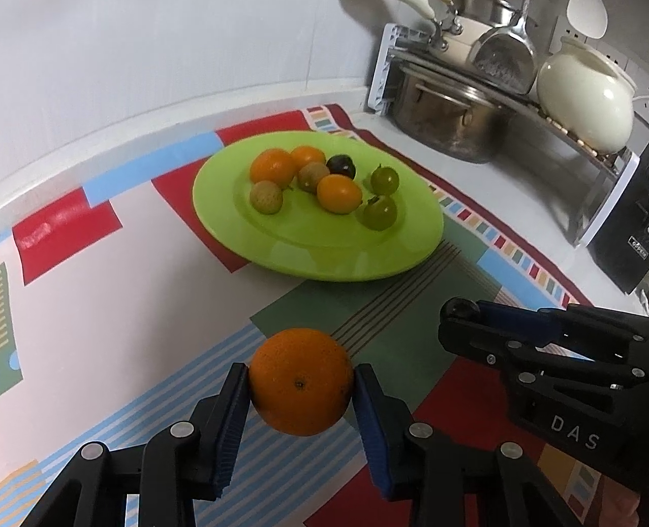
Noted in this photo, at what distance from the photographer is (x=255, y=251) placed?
200 mm

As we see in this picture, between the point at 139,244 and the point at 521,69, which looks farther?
the point at 521,69

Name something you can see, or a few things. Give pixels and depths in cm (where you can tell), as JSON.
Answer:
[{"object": "green plate", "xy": [355, 262], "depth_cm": 21.0}, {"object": "black box", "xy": [634, 231]}, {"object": "steel pot", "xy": [452, 121], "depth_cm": 37.9}]

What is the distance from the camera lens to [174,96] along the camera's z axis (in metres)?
0.27

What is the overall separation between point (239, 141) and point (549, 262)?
1.197 feet

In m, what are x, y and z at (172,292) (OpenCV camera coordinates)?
(-0.100, 0.018, 0.188)

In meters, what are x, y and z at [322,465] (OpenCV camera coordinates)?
(0.001, 0.100, 0.132)

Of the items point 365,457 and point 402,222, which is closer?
point 365,457

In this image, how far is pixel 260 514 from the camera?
0.360 ft

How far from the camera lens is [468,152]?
408 mm

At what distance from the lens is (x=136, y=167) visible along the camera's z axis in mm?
259

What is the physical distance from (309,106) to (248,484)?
1.403 ft

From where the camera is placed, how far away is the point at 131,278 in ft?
0.62

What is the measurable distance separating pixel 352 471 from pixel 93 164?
326mm

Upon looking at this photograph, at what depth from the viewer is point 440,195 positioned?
33.0cm

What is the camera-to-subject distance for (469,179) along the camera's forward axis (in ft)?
1.25

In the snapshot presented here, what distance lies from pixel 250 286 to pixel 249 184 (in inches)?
4.30
